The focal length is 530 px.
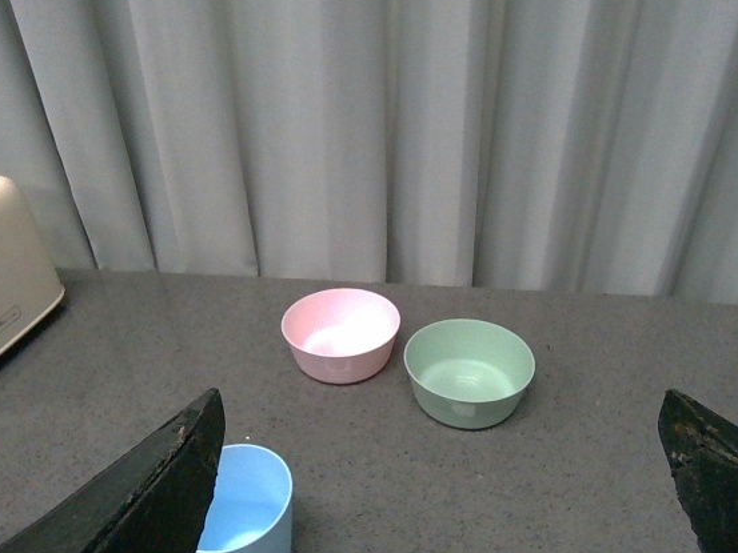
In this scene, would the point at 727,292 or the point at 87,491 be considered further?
the point at 727,292

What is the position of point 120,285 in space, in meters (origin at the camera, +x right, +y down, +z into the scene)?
(-0.322, 0.012, 0.698)

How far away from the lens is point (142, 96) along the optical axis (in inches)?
24.08

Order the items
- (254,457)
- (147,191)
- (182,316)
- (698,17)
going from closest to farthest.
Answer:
(254,457) → (698,17) → (182,316) → (147,191)

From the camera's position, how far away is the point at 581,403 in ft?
1.595

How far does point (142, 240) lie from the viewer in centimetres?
71.2

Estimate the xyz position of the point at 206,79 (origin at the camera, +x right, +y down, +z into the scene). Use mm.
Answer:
(-173, -210, 572)

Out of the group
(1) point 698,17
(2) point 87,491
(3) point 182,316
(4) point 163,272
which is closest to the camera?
(2) point 87,491

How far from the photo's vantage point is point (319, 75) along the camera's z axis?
21.98 inches

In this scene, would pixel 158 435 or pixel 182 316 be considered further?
pixel 182 316

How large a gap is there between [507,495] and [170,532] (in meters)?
0.375

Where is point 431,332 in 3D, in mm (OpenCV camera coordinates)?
(62, 56, 524)

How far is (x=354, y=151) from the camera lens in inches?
23.62

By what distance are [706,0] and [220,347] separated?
1.973ft

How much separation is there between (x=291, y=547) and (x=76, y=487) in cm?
20.0

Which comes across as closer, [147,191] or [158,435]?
[158,435]

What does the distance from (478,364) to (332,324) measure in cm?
16.6

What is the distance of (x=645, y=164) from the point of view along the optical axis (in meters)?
0.600

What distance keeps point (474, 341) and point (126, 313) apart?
1.351 feet

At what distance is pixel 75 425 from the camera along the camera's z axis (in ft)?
1.594

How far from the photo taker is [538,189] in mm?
625

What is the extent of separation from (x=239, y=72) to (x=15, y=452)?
427 millimetres

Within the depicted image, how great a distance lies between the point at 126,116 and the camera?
2.078 ft
